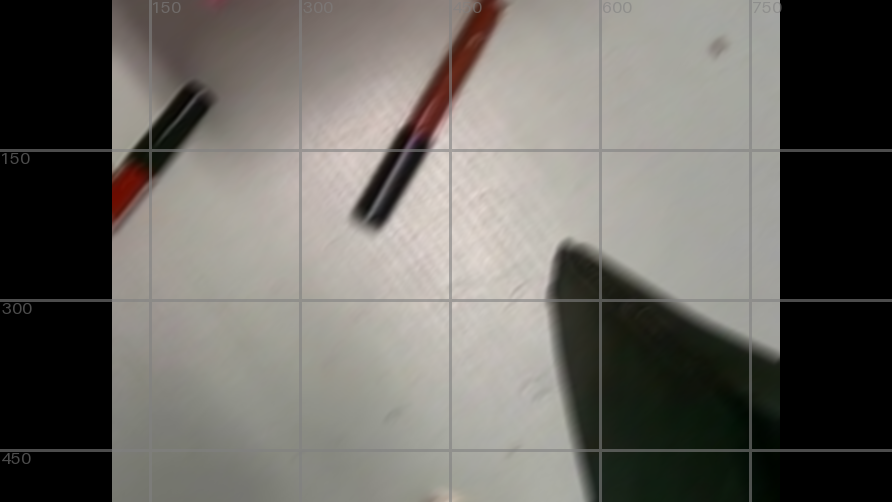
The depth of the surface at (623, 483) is 4.7 inches.
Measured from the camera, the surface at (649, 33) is 13.9 inches away.
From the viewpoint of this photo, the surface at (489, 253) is 13.4 inches away.
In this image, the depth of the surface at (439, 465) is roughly 13.1 inches.
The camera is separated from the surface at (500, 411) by 13.2 inches.
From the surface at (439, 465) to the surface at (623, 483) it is 8.7 inches.
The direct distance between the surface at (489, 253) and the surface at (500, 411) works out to 2.4 inches.
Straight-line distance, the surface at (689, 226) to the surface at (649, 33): 3.1 inches.
